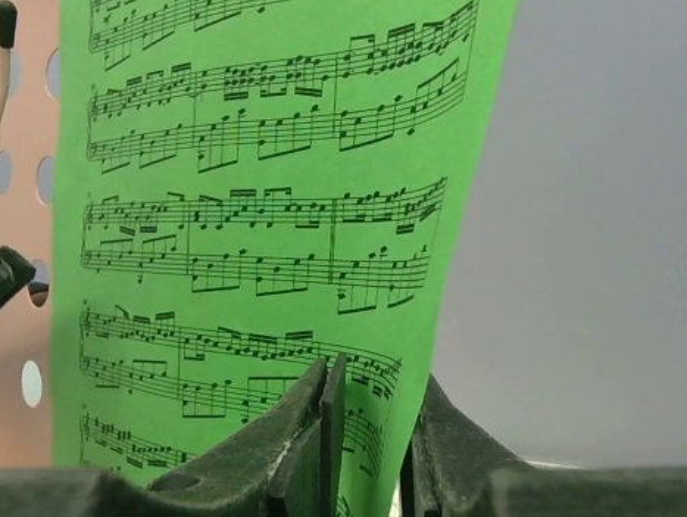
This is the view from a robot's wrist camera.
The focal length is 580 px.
Input: Tell me which of the green music sheet @ 274,159 and the surface at 539,279 is more distant from the lens.
A) the green music sheet @ 274,159
B) the surface at 539,279
Output: B
Input: Give me the range from the camera to the surface at 190,270.
A) 7.2 inches
B) 15.0 inches
Output: A
Input: need distance the green music sheet @ 274,159 to the surface at 211,285
A) 1.7 inches
B) 0.8 inches
Output: A
Input: What depth does the camera see the surface at 586,429 at?
A) 6.9 inches
B) 61.8 inches
C) 29.8 inches
D) 14.4 inches
Output: C
